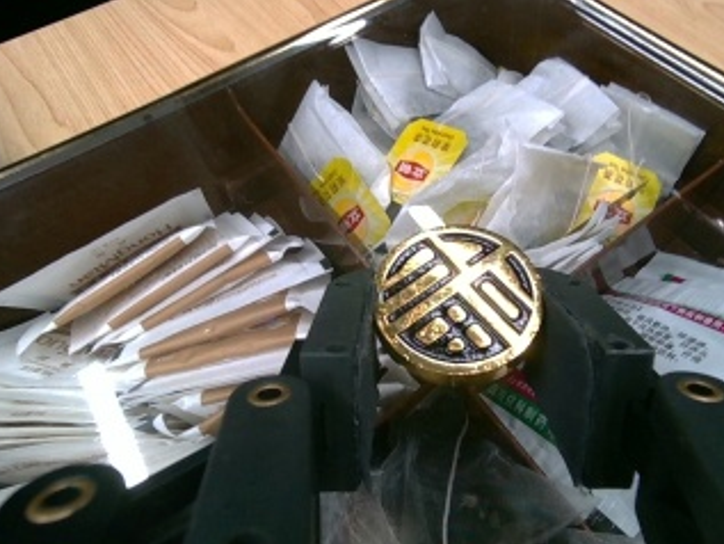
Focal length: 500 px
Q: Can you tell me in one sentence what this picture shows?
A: My black gripper is in front of a dark divided box of tea bags and paper packets on a wooden surface, with a round gold-and-black knob bearing a raised character between my jaws.
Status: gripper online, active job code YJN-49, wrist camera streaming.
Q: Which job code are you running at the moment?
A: Job code YJN-49.
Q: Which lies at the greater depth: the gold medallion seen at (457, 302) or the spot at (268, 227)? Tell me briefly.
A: That's the spot at (268, 227).
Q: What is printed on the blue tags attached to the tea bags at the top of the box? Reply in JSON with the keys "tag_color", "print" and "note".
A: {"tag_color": "yellow", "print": "a red logo with white characters", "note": "The tags are yellow, not blue."}
